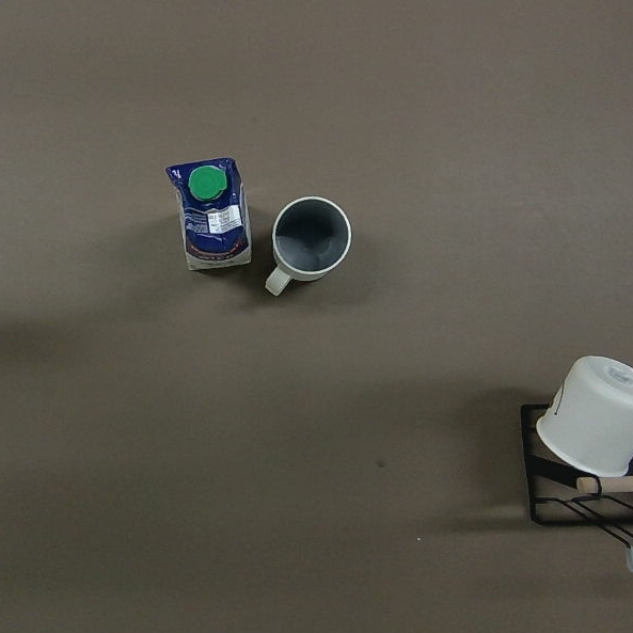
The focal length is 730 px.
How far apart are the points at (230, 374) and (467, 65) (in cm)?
46.7
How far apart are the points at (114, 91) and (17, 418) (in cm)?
40.4
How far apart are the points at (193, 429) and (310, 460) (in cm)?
13.8
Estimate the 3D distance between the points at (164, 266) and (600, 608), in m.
0.622
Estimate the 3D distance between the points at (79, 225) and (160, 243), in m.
0.100
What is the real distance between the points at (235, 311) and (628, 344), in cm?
45.6
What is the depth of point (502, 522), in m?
0.827
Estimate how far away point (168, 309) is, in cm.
85.2
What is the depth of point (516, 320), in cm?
84.9
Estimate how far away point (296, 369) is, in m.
0.845
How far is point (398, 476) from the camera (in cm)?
83.6
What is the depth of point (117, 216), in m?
0.864
